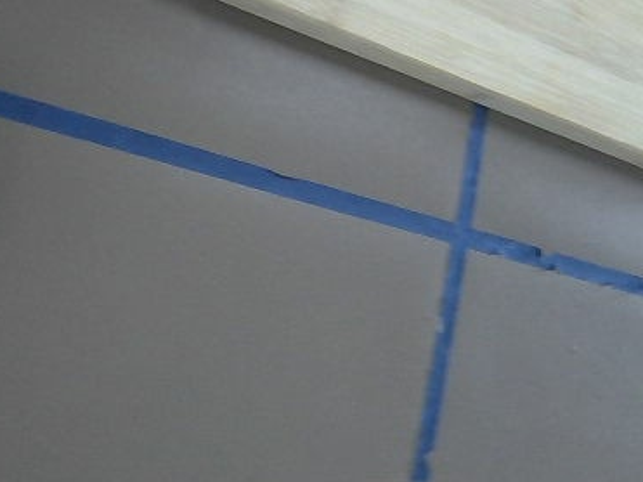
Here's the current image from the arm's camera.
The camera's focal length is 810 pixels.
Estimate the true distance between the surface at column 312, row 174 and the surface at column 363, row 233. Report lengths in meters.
0.036
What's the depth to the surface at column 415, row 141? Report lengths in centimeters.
38.2
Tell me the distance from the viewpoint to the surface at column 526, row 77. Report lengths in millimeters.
395
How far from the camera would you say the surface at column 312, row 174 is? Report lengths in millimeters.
356
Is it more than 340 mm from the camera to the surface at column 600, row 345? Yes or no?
Yes.
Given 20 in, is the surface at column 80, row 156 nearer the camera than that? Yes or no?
Yes.
